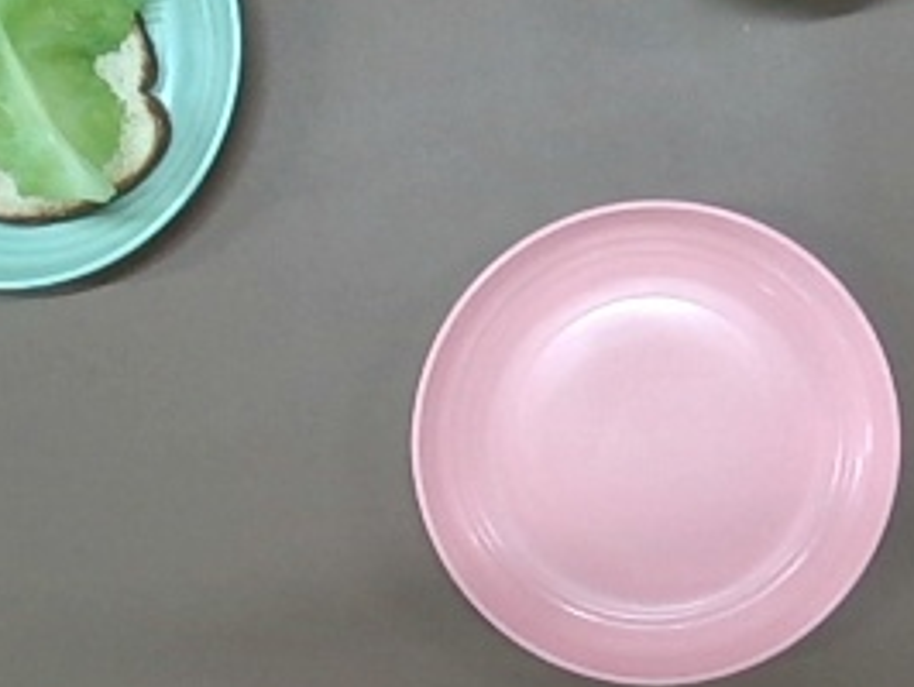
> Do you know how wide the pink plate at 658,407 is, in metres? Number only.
0.197
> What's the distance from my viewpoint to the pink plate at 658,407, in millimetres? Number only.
560
